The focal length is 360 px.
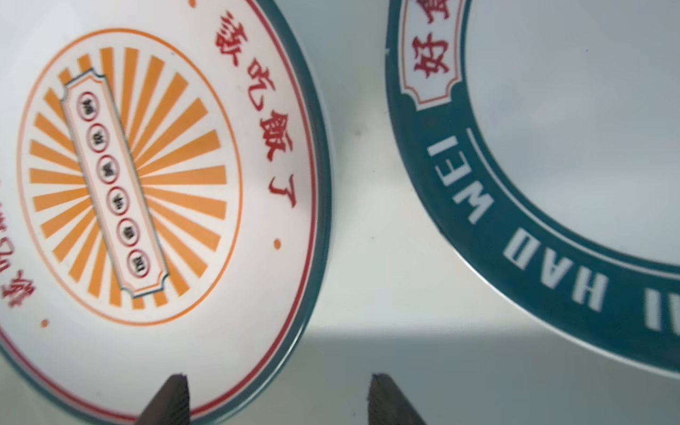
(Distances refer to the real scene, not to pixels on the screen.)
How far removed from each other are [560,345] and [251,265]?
0.114m

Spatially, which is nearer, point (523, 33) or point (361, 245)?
point (523, 33)

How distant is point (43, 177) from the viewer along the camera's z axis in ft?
0.493

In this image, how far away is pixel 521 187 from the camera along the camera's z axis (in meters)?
0.132

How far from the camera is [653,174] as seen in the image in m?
0.129

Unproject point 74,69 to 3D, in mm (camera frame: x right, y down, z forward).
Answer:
(-118, -60, 139)

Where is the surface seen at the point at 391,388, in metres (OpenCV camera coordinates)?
(0.011, 0.038, 0.090)

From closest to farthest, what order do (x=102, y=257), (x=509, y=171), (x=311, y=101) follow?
(x=311, y=101) < (x=509, y=171) < (x=102, y=257)

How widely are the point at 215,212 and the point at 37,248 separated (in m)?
0.102

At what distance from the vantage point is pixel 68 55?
5.44 inches

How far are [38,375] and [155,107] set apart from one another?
13.2 centimetres

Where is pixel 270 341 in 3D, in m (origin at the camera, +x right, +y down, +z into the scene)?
(-0.026, 0.043, 0.129)

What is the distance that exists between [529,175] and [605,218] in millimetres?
25

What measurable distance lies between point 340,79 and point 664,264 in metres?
0.115

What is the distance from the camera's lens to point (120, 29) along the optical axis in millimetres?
132

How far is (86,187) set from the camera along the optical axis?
5.83 inches

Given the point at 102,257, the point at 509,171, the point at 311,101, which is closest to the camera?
the point at 311,101

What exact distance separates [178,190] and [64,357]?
0.099 m

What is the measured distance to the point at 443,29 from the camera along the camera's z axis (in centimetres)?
12.2

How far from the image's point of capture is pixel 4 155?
14.9cm

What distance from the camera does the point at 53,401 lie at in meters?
0.150

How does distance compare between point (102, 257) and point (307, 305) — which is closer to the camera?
point (307, 305)
